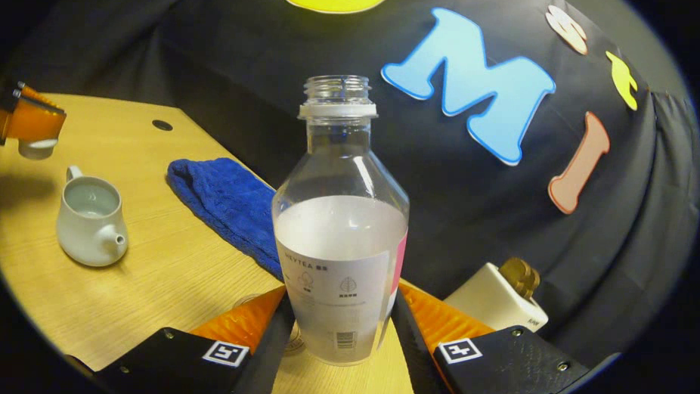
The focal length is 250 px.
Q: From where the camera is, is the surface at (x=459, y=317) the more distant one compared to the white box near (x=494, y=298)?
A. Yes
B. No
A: B
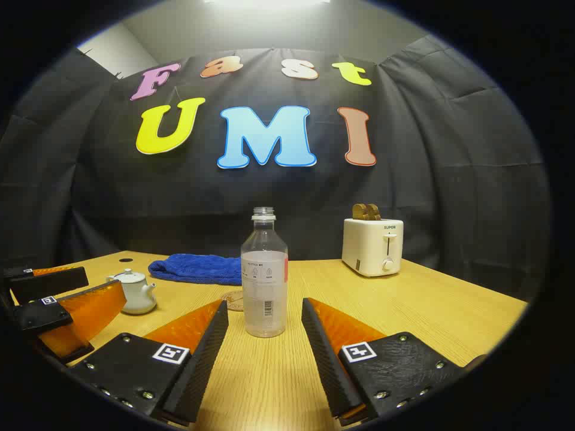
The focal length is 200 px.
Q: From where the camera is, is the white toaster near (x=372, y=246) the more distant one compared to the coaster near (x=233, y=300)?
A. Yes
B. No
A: A
